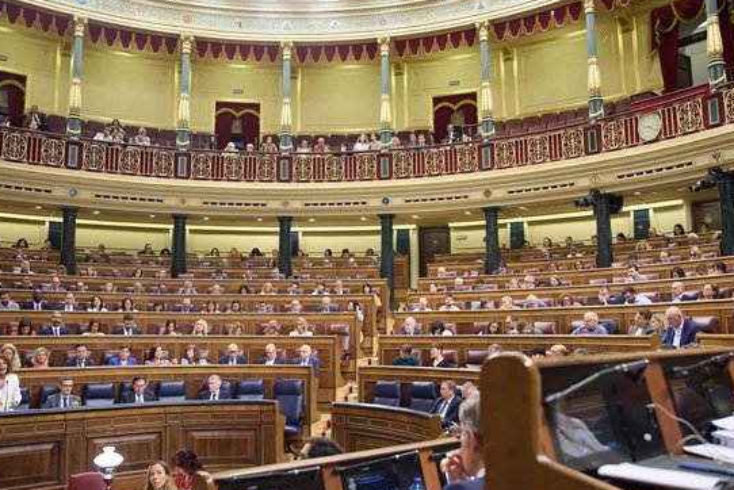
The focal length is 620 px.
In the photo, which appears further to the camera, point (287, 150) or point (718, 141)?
point (287, 150)

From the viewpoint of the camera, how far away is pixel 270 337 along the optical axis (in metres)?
8.43

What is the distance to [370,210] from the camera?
46.5 feet

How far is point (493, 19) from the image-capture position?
13932mm

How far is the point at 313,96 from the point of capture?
17208mm

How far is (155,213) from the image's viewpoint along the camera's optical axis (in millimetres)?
13940

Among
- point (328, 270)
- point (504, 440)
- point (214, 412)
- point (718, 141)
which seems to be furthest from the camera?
point (328, 270)

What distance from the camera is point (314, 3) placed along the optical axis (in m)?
15.1

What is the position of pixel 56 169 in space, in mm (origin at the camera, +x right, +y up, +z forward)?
(-6379, 1541, 12774)

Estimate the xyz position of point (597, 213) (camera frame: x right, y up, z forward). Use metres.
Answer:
(4.42, 0.61, 11.99)

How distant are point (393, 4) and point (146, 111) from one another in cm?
695

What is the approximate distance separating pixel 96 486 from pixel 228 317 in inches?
203

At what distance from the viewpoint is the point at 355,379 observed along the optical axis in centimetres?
929

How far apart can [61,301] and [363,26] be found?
9.45 m

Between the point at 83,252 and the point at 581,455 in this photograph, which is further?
the point at 83,252

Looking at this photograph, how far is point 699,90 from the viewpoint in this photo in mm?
10922

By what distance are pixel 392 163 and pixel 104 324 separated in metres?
7.43

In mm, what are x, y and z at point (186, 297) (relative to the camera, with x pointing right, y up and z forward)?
(-3037, -877, 10438)

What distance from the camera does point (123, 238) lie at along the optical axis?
16.1 metres

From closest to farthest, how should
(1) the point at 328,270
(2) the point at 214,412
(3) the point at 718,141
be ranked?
(2) the point at 214,412
(3) the point at 718,141
(1) the point at 328,270

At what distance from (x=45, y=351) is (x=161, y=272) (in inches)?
270

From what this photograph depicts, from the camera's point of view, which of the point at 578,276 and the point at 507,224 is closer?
the point at 578,276

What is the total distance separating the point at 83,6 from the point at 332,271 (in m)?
7.99
